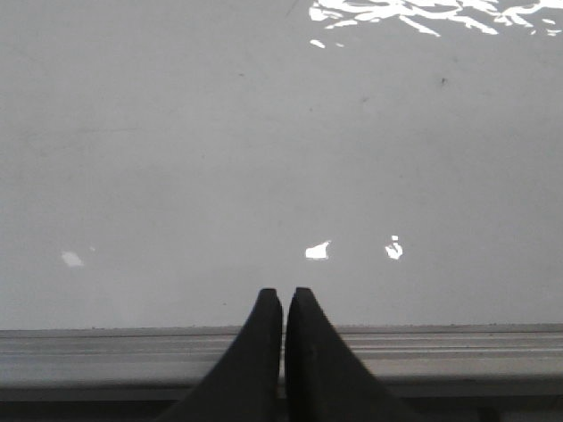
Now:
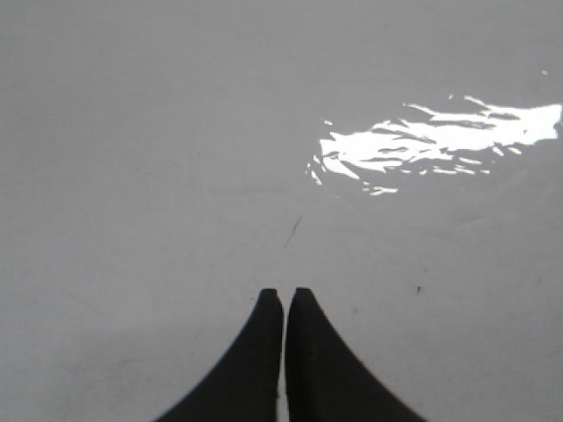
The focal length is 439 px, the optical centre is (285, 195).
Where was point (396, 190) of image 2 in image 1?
out of view
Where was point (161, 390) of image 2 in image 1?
[131, 167]
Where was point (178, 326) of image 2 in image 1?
[152, 100]
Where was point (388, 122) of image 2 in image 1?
out of view
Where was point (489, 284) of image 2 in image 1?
[527, 82]
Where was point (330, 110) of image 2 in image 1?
out of view
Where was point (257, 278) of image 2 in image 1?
[250, 53]
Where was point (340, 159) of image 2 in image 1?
out of view
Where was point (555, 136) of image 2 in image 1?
out of view
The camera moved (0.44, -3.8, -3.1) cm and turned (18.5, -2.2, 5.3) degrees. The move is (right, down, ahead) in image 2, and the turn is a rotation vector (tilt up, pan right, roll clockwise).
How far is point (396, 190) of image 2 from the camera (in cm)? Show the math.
In image 1: out of view, so can't triangulate
Depth ≈ 22.9 cm
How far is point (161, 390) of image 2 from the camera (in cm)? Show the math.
In image 1: (131, 167)
Lens distortion: small
Without the rotation = (131, 167) rotated by (-18.5, 2.2, -5.3) degrees = (149, 325)
Shift in y = 325 - 390 = -65 px
Pixels from centre = 325 - 195 = 130 px
Depth = (focal length × move down - pixels from centre × move ahead) / shift = (439 × (-3.8) - 130 × (-3.1)) / (-65) = (-1668.2 - (-403)) / (-65) = -1265.2 / (-65) = 19.5 cm
